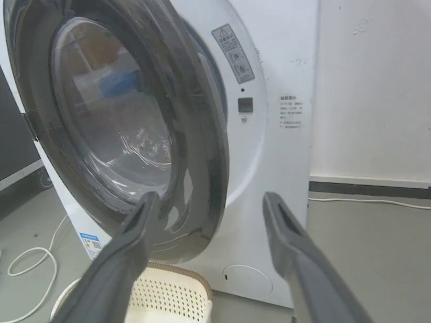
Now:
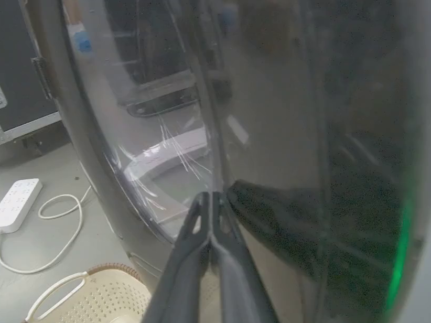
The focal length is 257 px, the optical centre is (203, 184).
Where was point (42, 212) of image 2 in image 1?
[12, 271]
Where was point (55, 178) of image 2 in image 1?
[12, 241]
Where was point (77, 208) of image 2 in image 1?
[47, 256]
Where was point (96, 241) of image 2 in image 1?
[77, 274]
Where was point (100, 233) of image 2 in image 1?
[78, 267]
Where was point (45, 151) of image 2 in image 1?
out of view
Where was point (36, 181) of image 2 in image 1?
out of view
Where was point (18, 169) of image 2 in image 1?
out of view
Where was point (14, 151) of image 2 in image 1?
out of view
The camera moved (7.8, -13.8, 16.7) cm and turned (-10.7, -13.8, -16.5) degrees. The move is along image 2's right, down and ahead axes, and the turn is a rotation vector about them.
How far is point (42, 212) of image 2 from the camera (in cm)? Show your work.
Same point in image 1: (12, 271)
Lens distortion: too large to triangulate
Estimated depth ≈ 85.5 cm
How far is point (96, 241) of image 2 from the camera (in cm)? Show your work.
Same point in image 1: (77, 274)
Lens distortion: small
Corrected for the turn = (77, 274) rotated by (10.7, 13.8, 16.5) degrees = (138, 192)
Parallax in y = 192 - 241 = -49 px
Pixels from centre = 192 - 184 = 8 px
Depth = (focal length · move down - pixels from centre · move ahead) / parallax = (257 · (-13.8) - 8 · 16.7) / (-49) = (-3546.6 - 133.6) / (-49) = -3680.2 / (-49) = 75.1 cm
